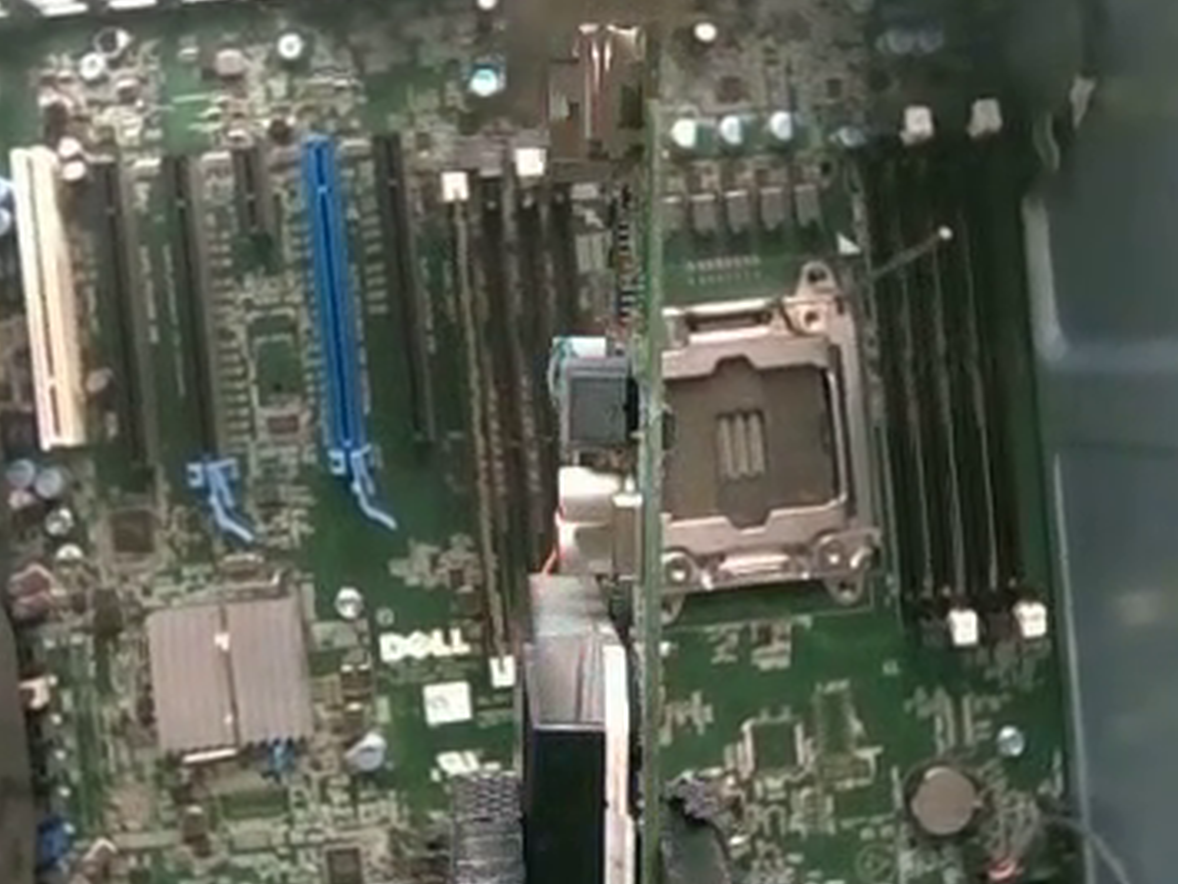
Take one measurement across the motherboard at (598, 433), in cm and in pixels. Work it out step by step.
Real size ≈ 30.5 cm
Opposite edges: (13, 526), (1026, 366)
Apparent size = √((1026 - 13)² + (526 - 366)²) = 1026 px
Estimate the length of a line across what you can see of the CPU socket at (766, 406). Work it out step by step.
Real size ≈ 8.4 cm
Opposite edges: (764, 300), (770, 585)
Apparent size = √((770 - 764)² + (585 - 300)²) = 285 px
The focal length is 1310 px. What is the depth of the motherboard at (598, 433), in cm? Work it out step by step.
Distance = focal length × real size / apparent size = 1310 × 30.5 / 1026 = 38.9 cm
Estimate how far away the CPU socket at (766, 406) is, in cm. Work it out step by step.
Distance = focal length × real size / apparent size = 1310 × 8.4 / 285 = 38.6 cm
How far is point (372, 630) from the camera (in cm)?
38.7
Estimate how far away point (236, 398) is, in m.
0.385
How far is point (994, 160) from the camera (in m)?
0.387
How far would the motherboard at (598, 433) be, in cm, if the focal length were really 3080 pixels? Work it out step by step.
Distance = focal length × real size / apparent size = 3080 × 30.5 / 1026 = 91.6 cm
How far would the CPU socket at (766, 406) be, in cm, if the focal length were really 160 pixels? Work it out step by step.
Distance = focal length × real size / apparent size = 160 × 8.4 / 285 = 4.7 cm
